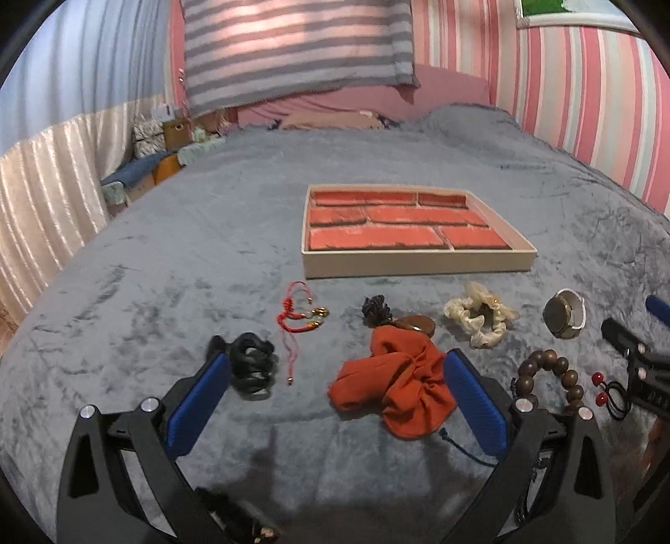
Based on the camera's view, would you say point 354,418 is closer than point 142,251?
Yes

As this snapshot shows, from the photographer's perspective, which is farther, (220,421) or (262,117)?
(262,117)

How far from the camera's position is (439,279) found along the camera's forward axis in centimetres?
29.5

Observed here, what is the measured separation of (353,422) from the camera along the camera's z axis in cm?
16.7

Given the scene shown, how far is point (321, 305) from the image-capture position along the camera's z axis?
0.27m

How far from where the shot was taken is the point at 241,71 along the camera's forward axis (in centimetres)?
137.9

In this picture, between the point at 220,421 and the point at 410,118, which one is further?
the point at 410,118

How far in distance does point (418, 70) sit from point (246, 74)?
1.28 meters

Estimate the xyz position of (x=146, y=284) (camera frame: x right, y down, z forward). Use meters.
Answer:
(-0.262, 0.017, 0.289)

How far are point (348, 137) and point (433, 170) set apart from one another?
60.4 centimetres

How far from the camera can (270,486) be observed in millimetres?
126

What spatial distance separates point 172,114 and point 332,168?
189.3 centimetres

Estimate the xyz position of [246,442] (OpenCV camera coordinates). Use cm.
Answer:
(-6.5, 12.6, 15.2)

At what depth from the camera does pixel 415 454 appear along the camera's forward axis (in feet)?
0.47

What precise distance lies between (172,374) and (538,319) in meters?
0.41

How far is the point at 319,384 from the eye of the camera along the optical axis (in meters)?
0.20

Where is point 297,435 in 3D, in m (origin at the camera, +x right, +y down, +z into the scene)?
(-0.027, 0.119, 0.160)

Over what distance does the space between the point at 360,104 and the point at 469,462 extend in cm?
200.2

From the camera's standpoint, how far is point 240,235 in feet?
1.27

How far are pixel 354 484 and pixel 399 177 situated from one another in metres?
0.63

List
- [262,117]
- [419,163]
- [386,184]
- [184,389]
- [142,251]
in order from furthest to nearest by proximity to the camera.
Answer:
1. [262,117]
2. [419,163]
3. [386,184]
4. [142,251]
5. [184,389]

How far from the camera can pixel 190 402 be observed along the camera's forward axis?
71 mm

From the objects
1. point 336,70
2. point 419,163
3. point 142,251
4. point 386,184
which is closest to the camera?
point 142,251
